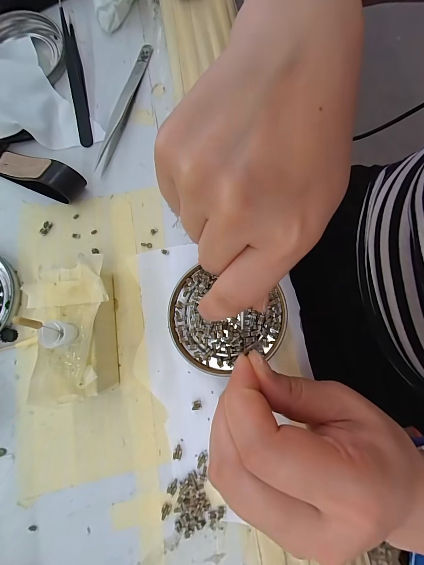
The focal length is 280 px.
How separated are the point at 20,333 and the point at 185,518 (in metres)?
0.165

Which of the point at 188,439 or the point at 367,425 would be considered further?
the point at 188,439

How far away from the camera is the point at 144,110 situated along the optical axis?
0.231 metres

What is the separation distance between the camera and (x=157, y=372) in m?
0.205

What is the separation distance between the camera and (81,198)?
0.741 ft

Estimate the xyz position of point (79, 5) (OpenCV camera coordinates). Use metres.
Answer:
(-0.120, -0.253, 0.245)

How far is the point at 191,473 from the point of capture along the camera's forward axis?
19.6 cm

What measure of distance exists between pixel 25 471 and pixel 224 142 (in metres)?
0.240

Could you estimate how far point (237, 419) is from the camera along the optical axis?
0.115 m

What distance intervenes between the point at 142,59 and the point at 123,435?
29.8 centimetres

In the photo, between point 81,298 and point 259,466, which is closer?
point 259,466

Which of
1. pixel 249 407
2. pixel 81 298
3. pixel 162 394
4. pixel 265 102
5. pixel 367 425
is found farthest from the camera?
pixel 162 394

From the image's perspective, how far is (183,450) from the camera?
19.9 cm

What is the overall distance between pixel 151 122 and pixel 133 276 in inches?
5.17

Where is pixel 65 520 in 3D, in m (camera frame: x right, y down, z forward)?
(-0.092, 0.149, 0.201)

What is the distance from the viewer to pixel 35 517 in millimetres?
204

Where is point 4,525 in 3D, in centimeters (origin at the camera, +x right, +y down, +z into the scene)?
(-13.0, 15.2, 20.4)

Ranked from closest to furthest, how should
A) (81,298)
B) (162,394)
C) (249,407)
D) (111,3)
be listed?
(249,407), (81,298), (162,394), (111,3)

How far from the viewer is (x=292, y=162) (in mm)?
91

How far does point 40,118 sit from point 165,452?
0.875 ft

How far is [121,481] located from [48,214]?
0.196 m

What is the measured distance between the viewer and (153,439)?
0.663 feet

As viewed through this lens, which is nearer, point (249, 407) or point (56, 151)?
point (249, 407)
